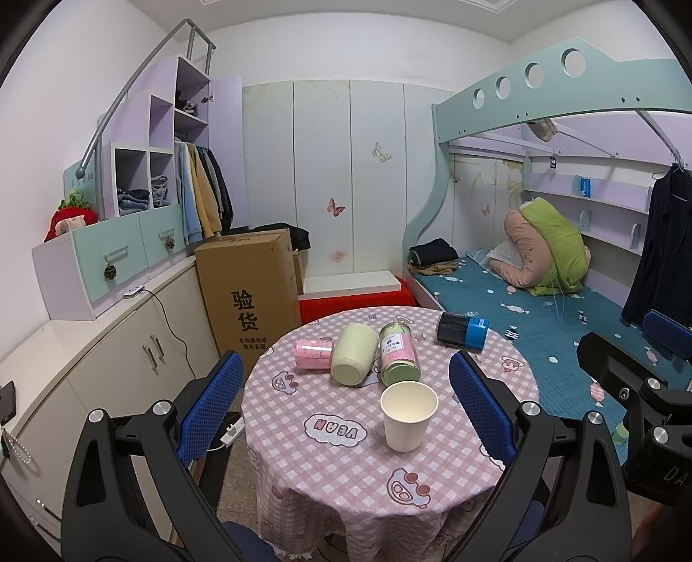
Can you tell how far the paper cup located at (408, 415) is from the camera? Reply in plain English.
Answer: About 0.33 m from the camera.
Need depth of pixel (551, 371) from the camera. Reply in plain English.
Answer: That's 0.73 m.
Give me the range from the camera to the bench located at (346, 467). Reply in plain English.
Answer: Depth: 0.30 m.
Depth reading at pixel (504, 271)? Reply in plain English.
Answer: Somewhere near 1.58 m.
